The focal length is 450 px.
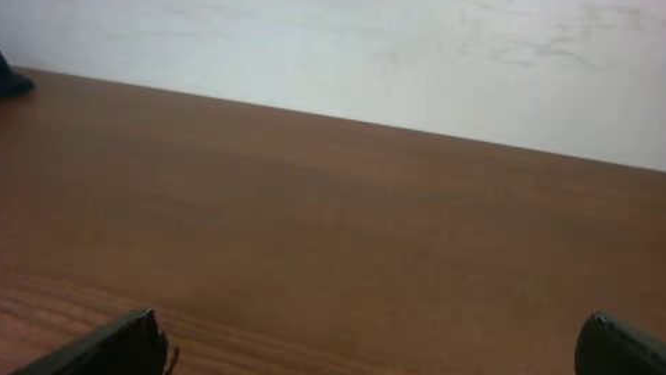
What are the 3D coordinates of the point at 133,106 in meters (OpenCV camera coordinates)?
(-0.269, -0.111, 0.630)

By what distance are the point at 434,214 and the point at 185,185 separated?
253 millimetres

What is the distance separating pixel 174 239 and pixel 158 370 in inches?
12.17

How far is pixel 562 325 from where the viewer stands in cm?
32.8

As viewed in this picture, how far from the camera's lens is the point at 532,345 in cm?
31.2

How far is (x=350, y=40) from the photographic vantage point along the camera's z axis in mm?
579

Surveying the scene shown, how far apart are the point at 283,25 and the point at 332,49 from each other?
7.1 centimetres

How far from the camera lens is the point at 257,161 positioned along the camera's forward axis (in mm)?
516

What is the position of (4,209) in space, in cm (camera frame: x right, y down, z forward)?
(-28.8, 1.8, 41.9)

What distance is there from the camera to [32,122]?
569 millimetres

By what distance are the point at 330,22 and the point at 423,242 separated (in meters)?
0.323

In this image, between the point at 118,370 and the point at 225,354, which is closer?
the point at 118,370

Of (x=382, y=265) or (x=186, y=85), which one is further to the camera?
(x=186, y=85)

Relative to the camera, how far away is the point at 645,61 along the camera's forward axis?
0.496 meters

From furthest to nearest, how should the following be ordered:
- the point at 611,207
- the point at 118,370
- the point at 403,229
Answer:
the point at 611,207
the point at 403,229
the point at 118,370

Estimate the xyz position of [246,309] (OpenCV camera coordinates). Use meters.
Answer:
(-0.061, 0.086, 0.331)

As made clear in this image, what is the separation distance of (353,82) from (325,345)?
0.390 metres

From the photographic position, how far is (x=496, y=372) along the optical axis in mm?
292

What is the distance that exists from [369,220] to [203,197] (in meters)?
0.163

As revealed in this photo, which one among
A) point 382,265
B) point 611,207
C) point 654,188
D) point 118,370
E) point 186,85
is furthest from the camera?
point 186,85

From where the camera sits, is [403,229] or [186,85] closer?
[403,229]

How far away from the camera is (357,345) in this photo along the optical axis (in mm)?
307

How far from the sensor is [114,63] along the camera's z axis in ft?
2.256
